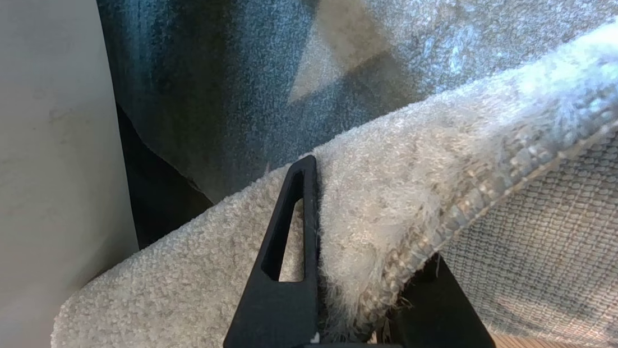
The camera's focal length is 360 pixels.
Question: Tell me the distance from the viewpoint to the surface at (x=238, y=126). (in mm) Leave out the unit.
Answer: 378

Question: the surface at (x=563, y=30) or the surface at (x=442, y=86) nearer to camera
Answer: surface at (x=563, y=30)

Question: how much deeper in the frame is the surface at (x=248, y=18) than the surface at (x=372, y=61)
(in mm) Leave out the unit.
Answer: 58

